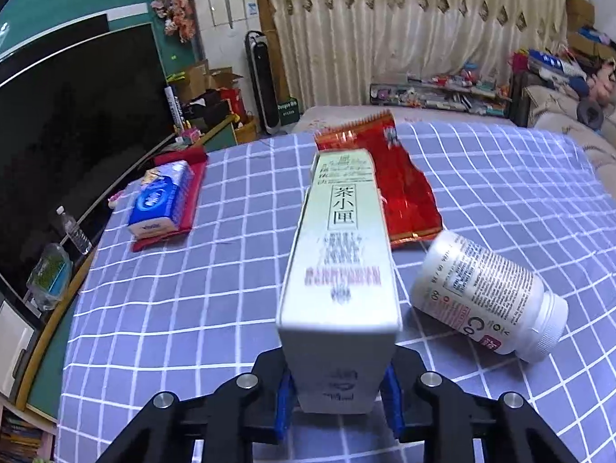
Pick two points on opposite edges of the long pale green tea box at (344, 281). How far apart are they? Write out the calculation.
Real span: about 3.0 cm
Edge pixels: (281, 291), (393, 274)
Apparent span = sqrt((393 - 281)^2 + (291 - 274)^2) = 113 px
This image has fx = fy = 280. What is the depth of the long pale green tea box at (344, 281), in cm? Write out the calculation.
Distance = focal length * real span / apparent span = 280 * 3.0 / 113 = 7.4 cm
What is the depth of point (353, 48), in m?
2.001
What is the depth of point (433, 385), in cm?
7.0
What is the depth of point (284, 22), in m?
1.828
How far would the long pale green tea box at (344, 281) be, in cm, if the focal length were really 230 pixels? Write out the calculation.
Distance = focal length * real span / apparent span = 230 * 3.0 / 113 = 6.1 cm
